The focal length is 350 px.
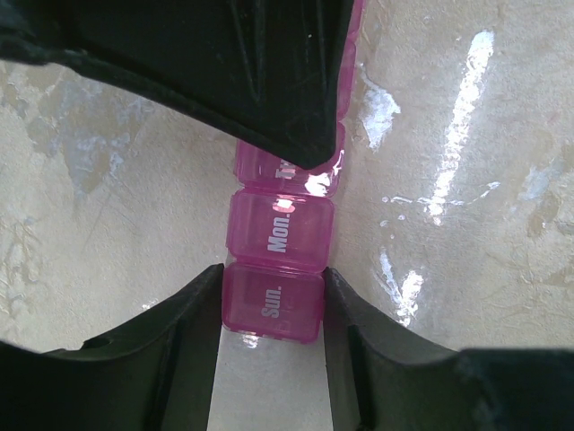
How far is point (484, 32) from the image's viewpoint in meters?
0.136

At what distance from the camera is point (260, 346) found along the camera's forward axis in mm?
160

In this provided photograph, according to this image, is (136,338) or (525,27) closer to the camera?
(136,338)

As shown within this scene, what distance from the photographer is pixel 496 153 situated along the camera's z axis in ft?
0.456

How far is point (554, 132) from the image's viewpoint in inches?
5.33

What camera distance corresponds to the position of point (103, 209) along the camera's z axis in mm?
165

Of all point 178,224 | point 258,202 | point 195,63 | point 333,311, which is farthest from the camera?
point 178,224

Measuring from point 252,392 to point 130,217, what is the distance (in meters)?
0.100

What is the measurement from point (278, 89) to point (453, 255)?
10.5 centimetres

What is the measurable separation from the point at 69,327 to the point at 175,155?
10.3cm

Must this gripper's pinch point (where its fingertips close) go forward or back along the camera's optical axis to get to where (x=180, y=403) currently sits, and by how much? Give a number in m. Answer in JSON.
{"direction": "back", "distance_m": 0.059}

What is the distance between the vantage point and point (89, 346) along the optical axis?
2.85 inches

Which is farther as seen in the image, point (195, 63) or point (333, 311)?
point (333, 311)

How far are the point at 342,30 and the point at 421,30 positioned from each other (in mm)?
75

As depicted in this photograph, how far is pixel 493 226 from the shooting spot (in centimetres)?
14.1

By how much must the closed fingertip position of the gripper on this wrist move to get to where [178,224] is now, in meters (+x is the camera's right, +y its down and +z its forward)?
(-0.044, -0.021, 0.012)

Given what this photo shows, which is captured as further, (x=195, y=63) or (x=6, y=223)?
(x=6, y=223)

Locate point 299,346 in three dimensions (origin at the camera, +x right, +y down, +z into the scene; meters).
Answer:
(0.003, 0.057, 0.157)

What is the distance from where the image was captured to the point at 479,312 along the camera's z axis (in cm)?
14.5

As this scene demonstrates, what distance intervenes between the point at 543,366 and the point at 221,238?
5.40 inches

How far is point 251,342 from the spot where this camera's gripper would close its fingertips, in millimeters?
36

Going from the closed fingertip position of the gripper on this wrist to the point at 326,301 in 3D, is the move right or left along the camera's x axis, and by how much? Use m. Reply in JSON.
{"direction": "right", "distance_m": 0.020}

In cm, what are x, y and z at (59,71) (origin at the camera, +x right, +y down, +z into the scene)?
(-10.9, -6.9, 16.2)

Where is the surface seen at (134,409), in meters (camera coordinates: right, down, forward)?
(-0.029, 0.035, 0.063)

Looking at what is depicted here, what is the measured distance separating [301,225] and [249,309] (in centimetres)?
3.8

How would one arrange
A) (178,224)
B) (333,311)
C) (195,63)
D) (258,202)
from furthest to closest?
(178,224) → (258,202) → (333,311) → (195,63)
